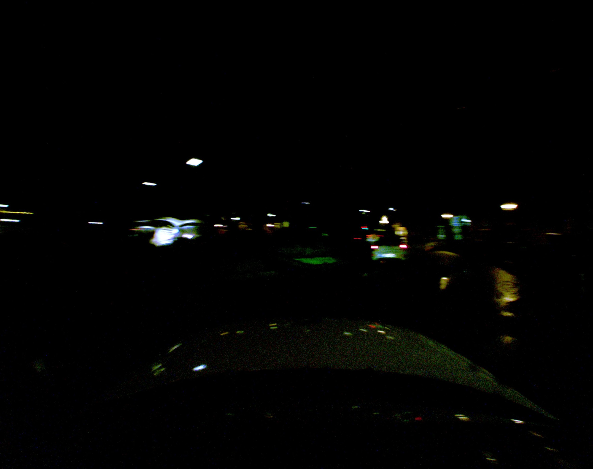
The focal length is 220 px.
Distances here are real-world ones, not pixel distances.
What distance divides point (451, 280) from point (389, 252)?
3647 millimetres

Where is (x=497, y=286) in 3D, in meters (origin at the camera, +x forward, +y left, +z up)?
(6.62, -5.87, -1.55)

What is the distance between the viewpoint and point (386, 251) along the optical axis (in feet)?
35.5

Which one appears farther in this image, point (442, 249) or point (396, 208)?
point (396, 208)

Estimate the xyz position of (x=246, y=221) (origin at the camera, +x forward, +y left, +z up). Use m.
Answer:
(60.93, 14.97, 3.11)

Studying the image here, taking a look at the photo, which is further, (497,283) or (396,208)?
(396,208)

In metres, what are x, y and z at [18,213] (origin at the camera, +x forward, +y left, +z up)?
(38.19, 48.58, 3.39)

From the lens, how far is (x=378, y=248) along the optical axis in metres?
11.1

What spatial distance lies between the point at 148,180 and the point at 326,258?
8.52 metres

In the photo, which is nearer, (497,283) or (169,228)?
(497,283)

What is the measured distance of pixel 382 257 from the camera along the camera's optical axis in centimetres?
1092

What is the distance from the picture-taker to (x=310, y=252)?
12721 mm

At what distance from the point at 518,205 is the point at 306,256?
18.3 m

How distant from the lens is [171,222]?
21024 millimetres

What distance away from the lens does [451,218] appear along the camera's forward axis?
28150mm

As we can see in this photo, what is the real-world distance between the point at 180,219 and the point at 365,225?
29.8 meters

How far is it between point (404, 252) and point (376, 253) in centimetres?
133

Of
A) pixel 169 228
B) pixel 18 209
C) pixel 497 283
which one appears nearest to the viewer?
pixel 497 283

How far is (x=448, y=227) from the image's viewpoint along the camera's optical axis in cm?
2856

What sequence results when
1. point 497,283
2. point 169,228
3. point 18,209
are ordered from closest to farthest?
point 497,283
point 169,228
point 18,209

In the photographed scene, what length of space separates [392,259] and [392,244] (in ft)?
2.26

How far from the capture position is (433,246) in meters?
23.8

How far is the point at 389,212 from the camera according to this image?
3956 cm
